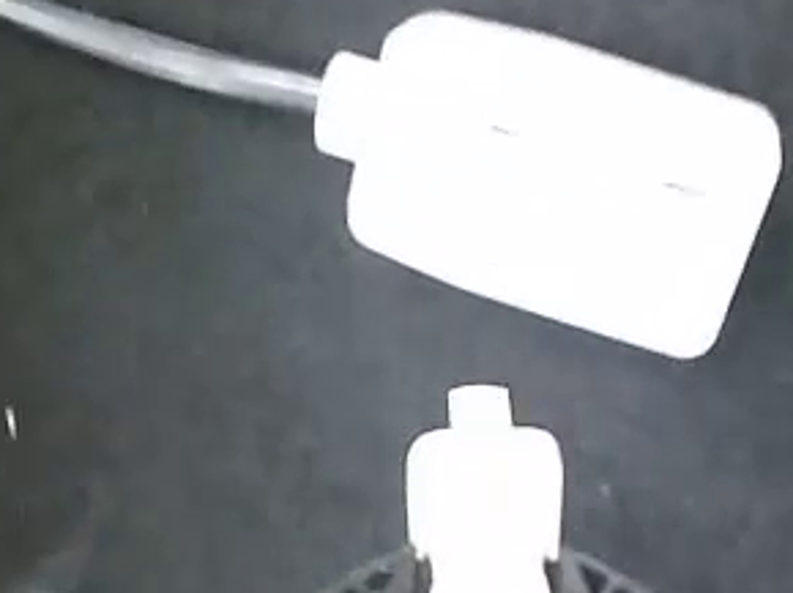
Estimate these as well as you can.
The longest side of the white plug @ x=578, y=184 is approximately 2 inches.
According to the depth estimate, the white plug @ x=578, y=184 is 6 inches from the camera.
